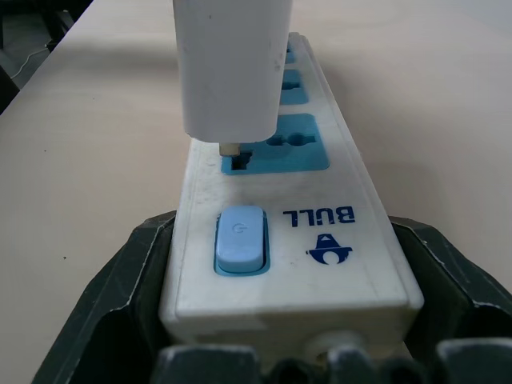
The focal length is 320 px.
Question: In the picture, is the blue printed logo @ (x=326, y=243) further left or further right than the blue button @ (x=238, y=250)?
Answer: right

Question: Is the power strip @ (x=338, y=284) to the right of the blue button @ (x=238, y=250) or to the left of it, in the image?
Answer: right

